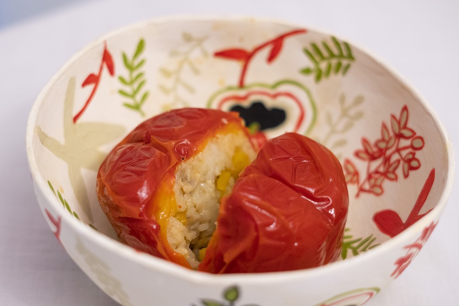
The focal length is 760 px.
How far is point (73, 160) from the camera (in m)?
0.329
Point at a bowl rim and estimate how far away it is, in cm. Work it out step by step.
Pixel: (204, 275)
Endpoints: (28, 153), (445, 199)
Apparent span = √((445 - 28)² + (199 - 153)²) = 420 px
Actual span ≈ 14.4 cm
Depth = focal length · actual span / apparent span = 760 · 14.4 / 420 = 26.1 cm
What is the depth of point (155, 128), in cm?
32.0
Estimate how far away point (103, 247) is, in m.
0.254
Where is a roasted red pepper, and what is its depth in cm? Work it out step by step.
Pixel: (253, 210)
Endpoints: (99, 170), (346, 216)
Apparent span = √((346 - 99)² + (216 - 170)²) = 251 px
Actual span ≈ 9.6 cm
Depth = focal length · actual span / apparent span = 760 · 9.6 / 251 = 29.1 cm
